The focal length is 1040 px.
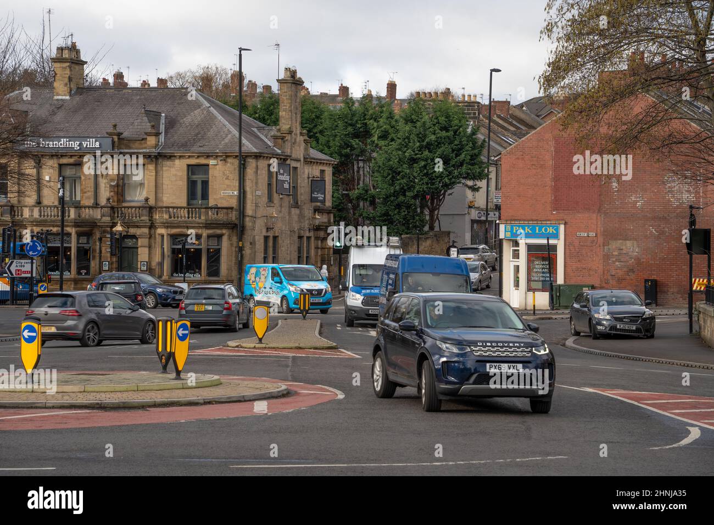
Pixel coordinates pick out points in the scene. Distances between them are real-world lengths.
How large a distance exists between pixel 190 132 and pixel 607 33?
4007cm

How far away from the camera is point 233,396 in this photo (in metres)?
15.1

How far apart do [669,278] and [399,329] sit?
114ft

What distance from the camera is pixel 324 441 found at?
1131 cm

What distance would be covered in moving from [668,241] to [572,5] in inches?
897

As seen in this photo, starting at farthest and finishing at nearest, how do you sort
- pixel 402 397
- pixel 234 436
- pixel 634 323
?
pixel 634 323 > pixel 402 397 > pixel 234 436

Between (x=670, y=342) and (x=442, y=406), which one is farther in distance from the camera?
(x=670, y=342)

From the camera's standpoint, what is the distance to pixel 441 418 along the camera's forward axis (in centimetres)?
1345

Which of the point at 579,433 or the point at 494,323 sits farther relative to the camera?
the point at 494,323

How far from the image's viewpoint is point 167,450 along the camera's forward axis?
414 inches

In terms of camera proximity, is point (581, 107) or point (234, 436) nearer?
point (234, 436)

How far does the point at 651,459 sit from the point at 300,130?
58549 mm

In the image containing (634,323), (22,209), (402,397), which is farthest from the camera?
(22,209)

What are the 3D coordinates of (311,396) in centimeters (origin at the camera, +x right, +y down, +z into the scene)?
(-71, 207, 1603)

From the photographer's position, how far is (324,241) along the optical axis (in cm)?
7169

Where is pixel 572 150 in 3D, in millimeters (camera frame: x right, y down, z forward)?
(10087, -5256, 48531)

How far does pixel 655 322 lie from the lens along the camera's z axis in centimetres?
3494

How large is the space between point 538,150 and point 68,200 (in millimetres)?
29726

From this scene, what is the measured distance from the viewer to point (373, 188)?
77.1 meters

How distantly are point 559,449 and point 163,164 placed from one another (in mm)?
53307

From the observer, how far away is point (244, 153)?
6066 centimetres

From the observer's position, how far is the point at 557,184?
49.2 m

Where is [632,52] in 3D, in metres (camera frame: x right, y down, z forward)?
(7.04, -5.35, 26.47)
